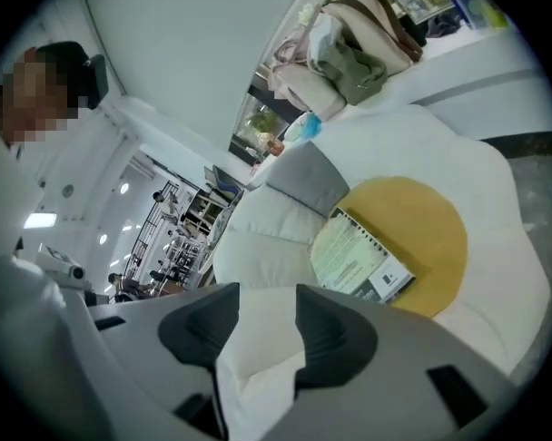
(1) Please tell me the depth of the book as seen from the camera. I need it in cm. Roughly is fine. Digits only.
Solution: 26
